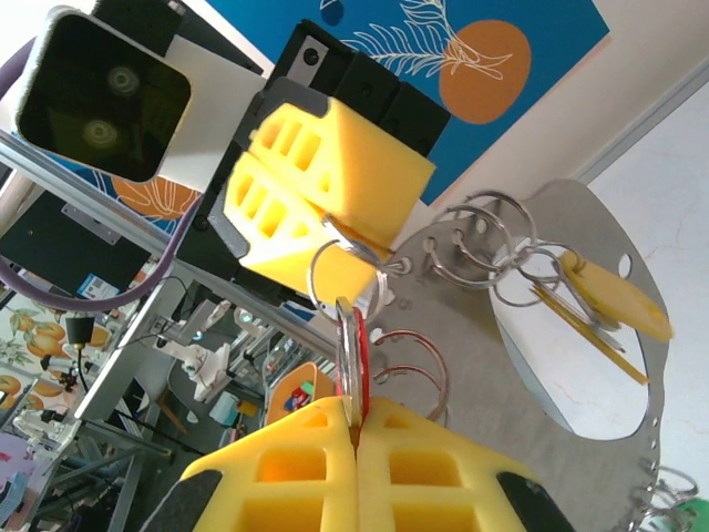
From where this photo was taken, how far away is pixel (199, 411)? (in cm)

163.0

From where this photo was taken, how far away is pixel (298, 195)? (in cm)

10.7

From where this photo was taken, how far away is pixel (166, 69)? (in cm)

13.8

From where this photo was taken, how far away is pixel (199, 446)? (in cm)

323.4

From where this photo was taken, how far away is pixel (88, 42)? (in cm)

12.5

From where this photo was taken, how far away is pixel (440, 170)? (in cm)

79.8

